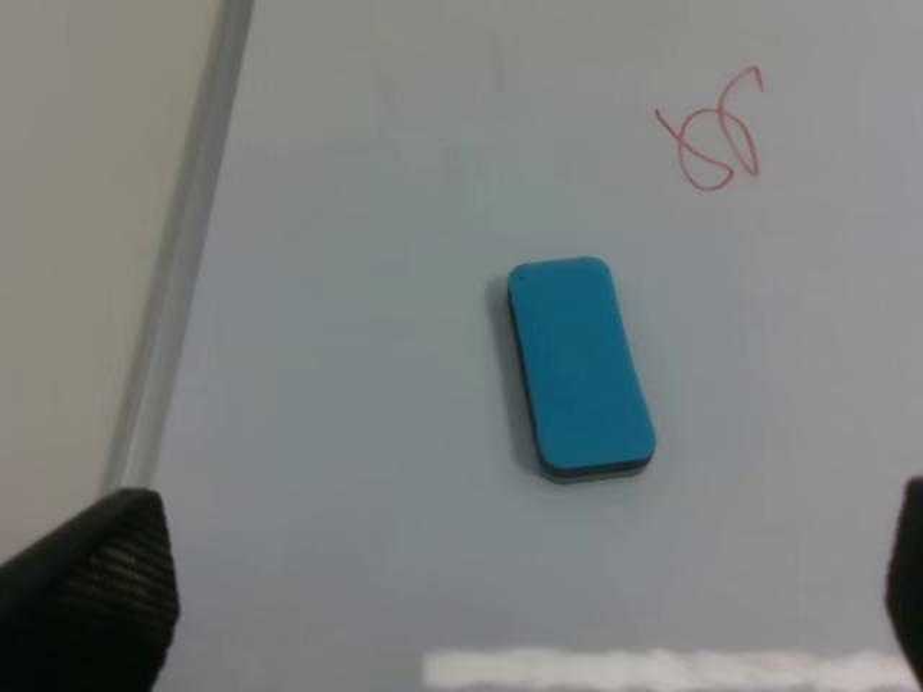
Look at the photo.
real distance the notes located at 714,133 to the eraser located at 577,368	16.6 centimetres
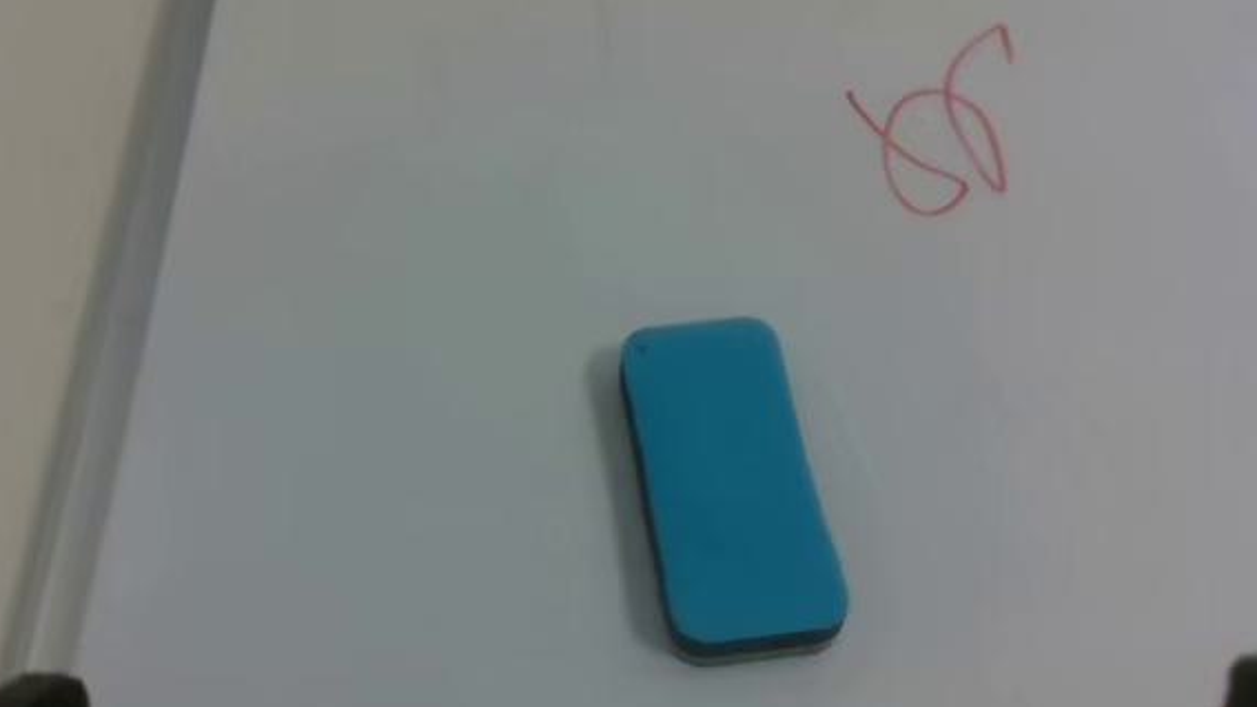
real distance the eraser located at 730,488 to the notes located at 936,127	16.5 centimetres
